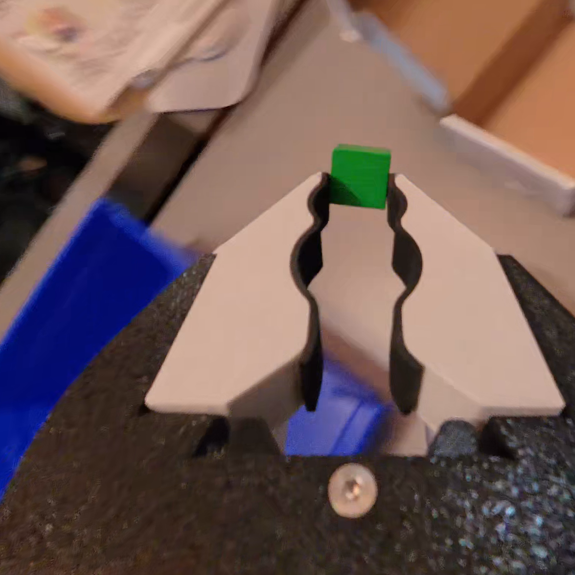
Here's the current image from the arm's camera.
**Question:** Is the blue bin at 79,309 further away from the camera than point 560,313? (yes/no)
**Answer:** yes

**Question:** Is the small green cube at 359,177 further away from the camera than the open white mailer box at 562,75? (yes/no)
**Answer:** no

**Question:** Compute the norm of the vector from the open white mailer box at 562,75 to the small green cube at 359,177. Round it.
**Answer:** 27 cm

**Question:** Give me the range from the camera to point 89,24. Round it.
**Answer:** 35 cm

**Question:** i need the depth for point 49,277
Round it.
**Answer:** 38 cm

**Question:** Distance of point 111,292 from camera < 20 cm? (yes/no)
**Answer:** no

